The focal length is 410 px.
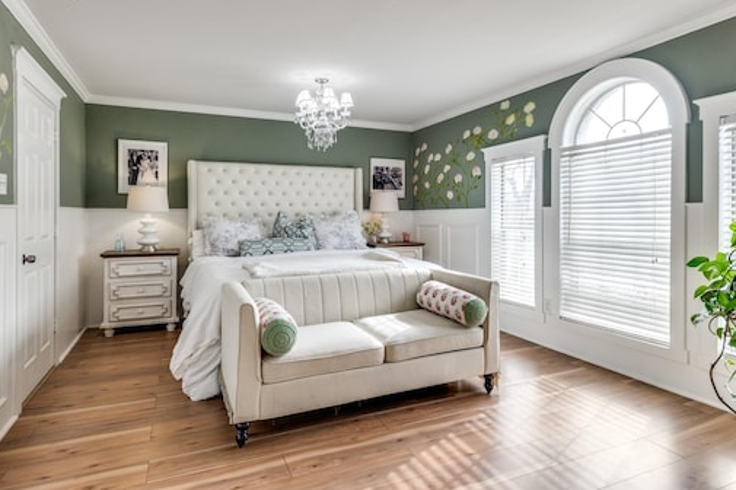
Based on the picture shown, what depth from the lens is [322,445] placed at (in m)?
2.18

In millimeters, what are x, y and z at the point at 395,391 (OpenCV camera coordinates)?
(166, 900, 2572)

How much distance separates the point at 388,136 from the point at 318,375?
13.7ft

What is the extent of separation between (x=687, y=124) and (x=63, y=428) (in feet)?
14.1

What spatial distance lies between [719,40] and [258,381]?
11.4 ft

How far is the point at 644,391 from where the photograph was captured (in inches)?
114

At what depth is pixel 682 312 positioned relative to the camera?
2841 millimetres

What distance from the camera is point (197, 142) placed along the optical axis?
4.70m

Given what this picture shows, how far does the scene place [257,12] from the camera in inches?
97.3

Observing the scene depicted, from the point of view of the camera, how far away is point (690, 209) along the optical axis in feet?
9.05

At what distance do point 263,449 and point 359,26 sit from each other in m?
2.63

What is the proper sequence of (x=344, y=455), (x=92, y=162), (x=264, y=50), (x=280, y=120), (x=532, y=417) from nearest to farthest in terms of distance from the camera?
1. (x=344, y=455)
2. (x=532, y=417)
3. (x=264, y=50)
4. (x=92, y=162)
5. (x=280, y=120)

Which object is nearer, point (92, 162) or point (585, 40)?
point (585, 40)

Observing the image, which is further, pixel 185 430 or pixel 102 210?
pixel 102 210

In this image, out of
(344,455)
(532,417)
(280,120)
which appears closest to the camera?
(344,455)

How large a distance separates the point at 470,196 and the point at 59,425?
4.18 m

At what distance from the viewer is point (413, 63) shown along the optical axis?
134 inches

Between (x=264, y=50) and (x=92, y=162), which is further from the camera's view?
(x=92, y=162)

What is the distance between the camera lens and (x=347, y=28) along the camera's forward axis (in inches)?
107

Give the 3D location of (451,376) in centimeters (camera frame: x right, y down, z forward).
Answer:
(54, 86, 275)

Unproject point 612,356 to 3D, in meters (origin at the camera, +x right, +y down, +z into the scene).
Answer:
(1.90, 0.86, 3.28)

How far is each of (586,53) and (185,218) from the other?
430 centimetres

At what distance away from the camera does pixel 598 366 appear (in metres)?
3.35
